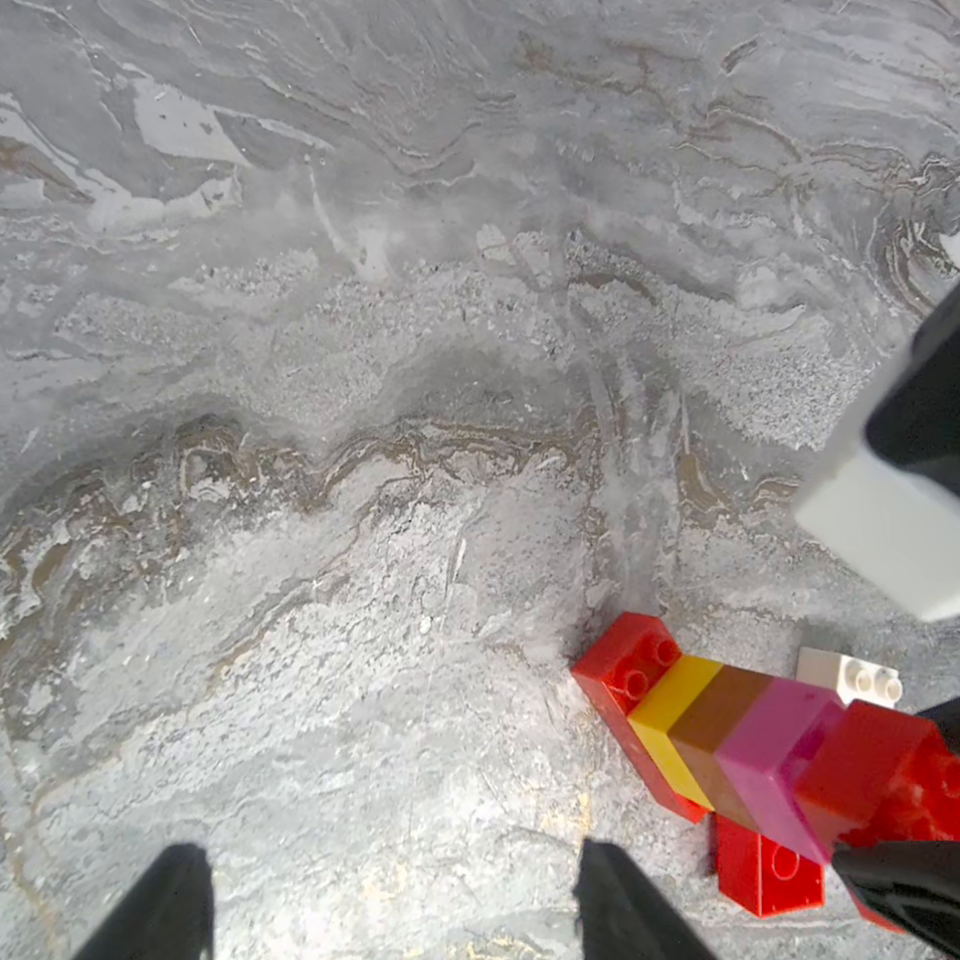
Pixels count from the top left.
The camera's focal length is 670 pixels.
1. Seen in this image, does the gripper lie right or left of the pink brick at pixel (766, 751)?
left
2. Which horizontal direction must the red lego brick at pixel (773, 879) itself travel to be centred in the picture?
left
